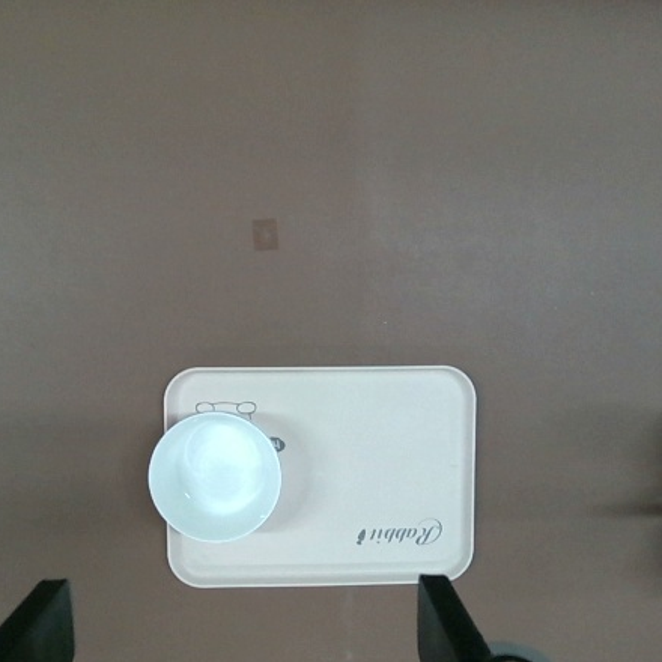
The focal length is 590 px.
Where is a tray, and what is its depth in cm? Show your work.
Location: (375, 510)
Opposite edges: (319, 367), (321, 584)
Apparent size = sqrt((321 - 319)**2 + (584 - 367)**2) = 217 px
Physical size ~ 22.0 cm
Depth = focal length * physical size / apparent size = 590 * 22.0 / 217 = 59.8 cm
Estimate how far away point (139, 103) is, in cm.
55.5
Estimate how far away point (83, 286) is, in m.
0.566
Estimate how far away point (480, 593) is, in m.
0.596
